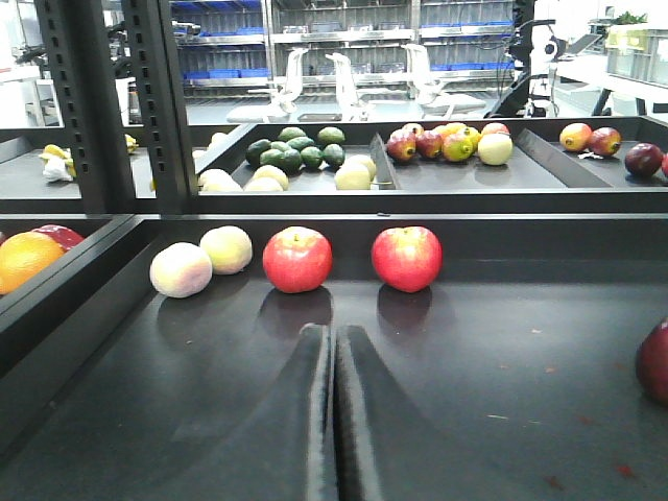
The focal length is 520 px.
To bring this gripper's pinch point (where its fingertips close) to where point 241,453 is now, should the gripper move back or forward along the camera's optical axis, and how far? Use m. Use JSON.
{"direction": "back", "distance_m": 0.052}

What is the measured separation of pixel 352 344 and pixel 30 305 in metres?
0.600

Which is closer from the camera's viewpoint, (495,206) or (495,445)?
(495,445)

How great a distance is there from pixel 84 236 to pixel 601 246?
2.735ft

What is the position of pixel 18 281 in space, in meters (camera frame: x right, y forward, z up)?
(-0.428, 0.717, -0.062)

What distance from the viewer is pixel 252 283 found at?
2.539 feet

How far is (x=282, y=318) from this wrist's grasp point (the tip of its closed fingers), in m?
0.567

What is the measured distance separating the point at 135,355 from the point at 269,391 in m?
0.582

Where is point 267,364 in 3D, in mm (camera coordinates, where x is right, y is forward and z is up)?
(-72, 588, -146)

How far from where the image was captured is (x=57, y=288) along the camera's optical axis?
63.5 centimetres

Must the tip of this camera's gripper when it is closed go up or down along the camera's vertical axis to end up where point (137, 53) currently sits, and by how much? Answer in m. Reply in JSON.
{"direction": "up", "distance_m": 0.304}

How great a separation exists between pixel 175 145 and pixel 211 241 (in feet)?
0.616

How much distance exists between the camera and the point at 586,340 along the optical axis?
0.607m

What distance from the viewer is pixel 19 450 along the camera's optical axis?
1.554 ft

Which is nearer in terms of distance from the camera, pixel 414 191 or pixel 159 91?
pixel 159 91

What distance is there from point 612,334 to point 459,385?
0.708ft

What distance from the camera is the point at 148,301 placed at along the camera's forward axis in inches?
28.98

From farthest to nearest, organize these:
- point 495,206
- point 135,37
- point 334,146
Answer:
point 334,146
point 495,206
point 135,37

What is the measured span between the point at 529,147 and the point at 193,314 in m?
1.091

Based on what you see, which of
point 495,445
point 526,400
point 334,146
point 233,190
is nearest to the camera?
point 495,445

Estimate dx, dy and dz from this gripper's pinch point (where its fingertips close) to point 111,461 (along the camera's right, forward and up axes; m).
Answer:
(-0.193, 0.339, -0.168)

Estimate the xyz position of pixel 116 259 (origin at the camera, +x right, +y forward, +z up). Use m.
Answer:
(-0.315, 0.764, -0.034)

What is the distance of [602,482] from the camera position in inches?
16.56

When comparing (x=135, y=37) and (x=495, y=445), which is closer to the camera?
(x=495, y=445)

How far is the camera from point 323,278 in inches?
28.88

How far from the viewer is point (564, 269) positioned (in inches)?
30.68

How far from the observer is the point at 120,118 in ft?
2.939
